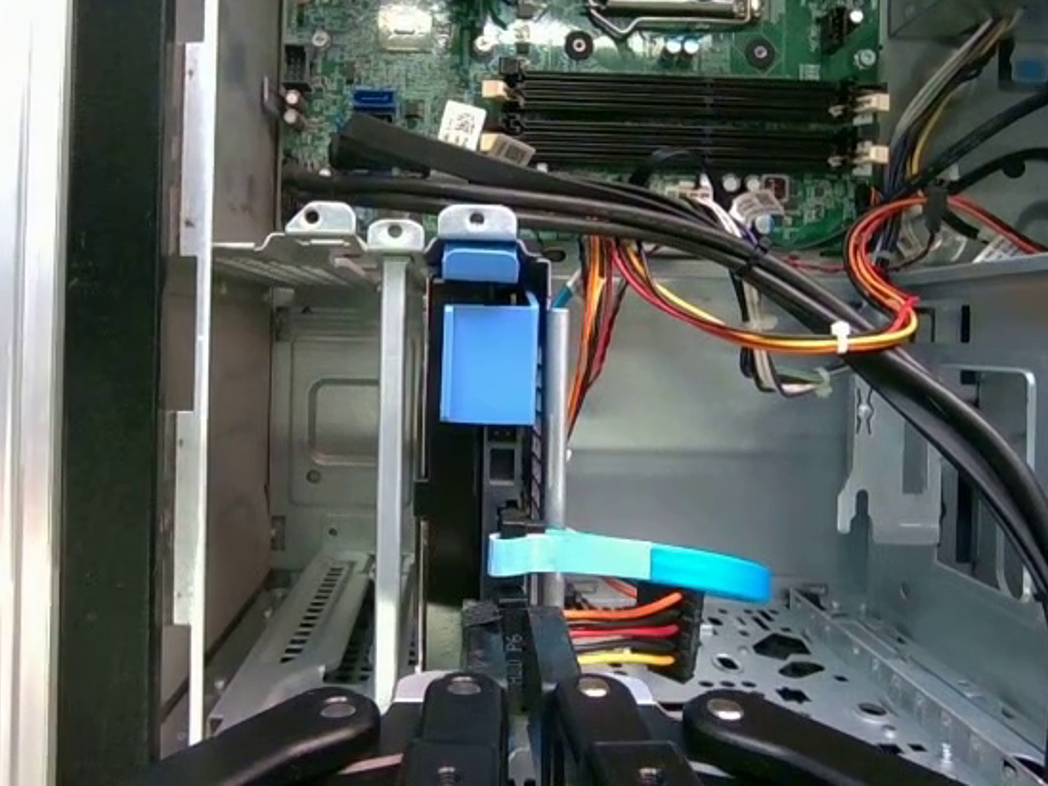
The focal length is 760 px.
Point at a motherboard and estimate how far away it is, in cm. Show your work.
Position in the image: (607, 20)
Edge pixels: (284, 46), (879, 58)
Size in pixels = sqrt((879 - 284)^2 + (58 - 46)^2) = 595 px
Physical size ≈ 24.2 cm
Distance = focal length * physical size / size in pixels = 760 * 24.2 / 595 = 30.9 cm
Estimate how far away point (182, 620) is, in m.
0.155
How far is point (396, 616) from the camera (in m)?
0.170
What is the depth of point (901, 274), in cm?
28.3
